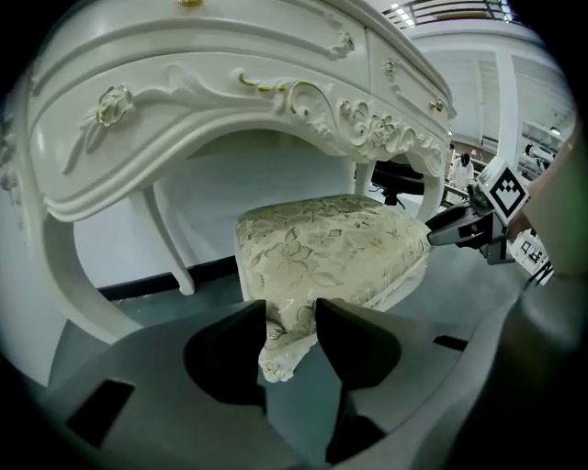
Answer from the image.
If I'm looking through this camera, how far away is pixel (175, 289)?
1. 55.2 centimeters
2. 114.5 centimeters
Answer: 1.
Next, the distance between pixel (373, 121) and pixel (340, 146).
1. 4.0 centimeters
2. 6.4 centimeters
Answer: 2.
From the camera, how far is pixel (180, 257)?
1. 23.4 centimeters
2. 201.8 centimeters
3. 48.0 centimeters
4. 98.4 centimeters
Answer: 3.
Estimate the camera's range to pixel (373, 121).
1. 19.6 centimeters
2. 13.2 centimeters
3. 8.9 centimeters
Answer: 2.
How much more depth does pixel (228, 251) have than pixel (340, 146)?
1. 48.1 centimeters
2. 76.4 centimeters
3. 121.5 centimeters
4. 193.3 centimeters
Answer: 1.
